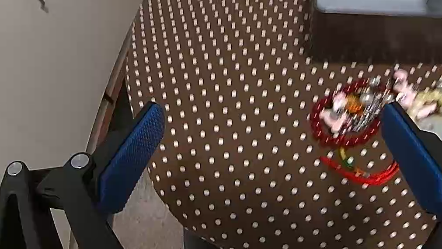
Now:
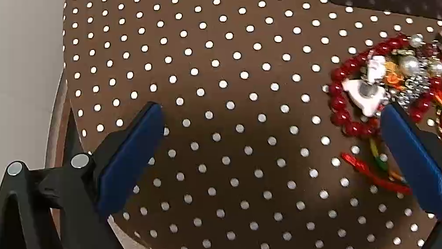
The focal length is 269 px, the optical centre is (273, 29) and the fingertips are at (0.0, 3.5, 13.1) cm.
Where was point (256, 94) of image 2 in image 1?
[263, 123]
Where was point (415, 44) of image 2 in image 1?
[373, 84]
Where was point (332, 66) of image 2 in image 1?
[313, 102]
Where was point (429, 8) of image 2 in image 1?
[387, 57]
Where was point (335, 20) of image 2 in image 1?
[316, 73]
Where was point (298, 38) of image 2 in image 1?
[290, 87]
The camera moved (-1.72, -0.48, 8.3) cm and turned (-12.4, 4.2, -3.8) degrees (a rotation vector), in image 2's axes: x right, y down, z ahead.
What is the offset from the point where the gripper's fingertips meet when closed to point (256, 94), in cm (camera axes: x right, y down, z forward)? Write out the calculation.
Match in image 1: (263, 123)
Lens distortion: too large to triangulate
Estimated depth ≈ 13.1 cm
Right of the camera = (x - centre x) · depth / focal length = (256 - 273) · 13.1 / 269 = -0.8 cm
Down from the camera = (y - centre y) · depth / focal length = (94 - 29) · 13.1 / 269 = 3.2 cm
Offset = (right, down, depth) - fingertips = (-0.8, 3.2, 13.1) - (0.0, 3.5, 13.1) = (-0.8, -0.3, 0.0) cm
Between the fingers? yes
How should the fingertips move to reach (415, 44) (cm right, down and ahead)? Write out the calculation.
Match in image 1: (373, 84)
Lens distortion: too large to triangulate
Estimated depth ≈ 14.1 cm
Right of the camera ≈ 8.3 cm
Down from the camera ≈ 0.9 cm
Offset = (right, down, depth) - fingertips = (8.3, 0.9, 14.1) - (0.0, 3.5, 13.1) = (8.3, -2.6, 1.0) cm
Between the fingers? no
